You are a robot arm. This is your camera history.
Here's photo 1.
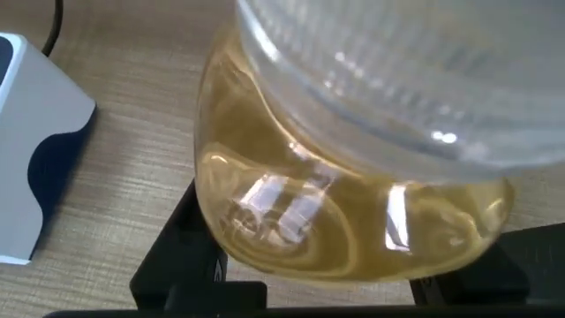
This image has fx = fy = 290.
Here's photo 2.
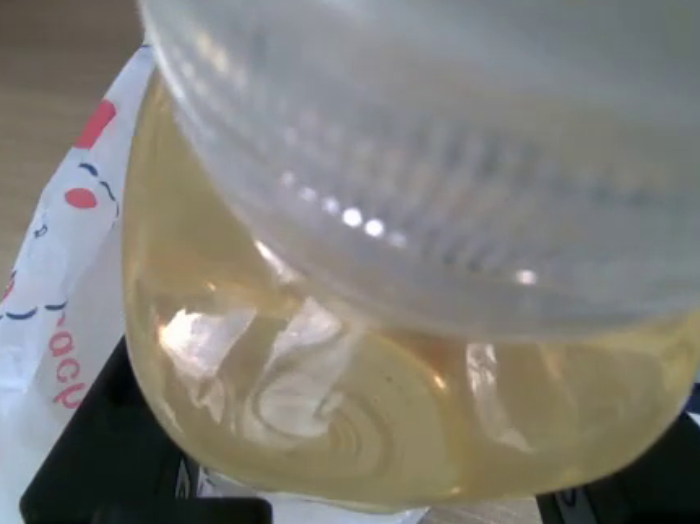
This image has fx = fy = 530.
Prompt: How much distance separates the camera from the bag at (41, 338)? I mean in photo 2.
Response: 16.5 centimeters

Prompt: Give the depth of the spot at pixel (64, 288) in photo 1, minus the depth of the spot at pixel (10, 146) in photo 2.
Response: -25.8 centimeters

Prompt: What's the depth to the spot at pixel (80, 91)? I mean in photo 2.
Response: 43.1 centimeters

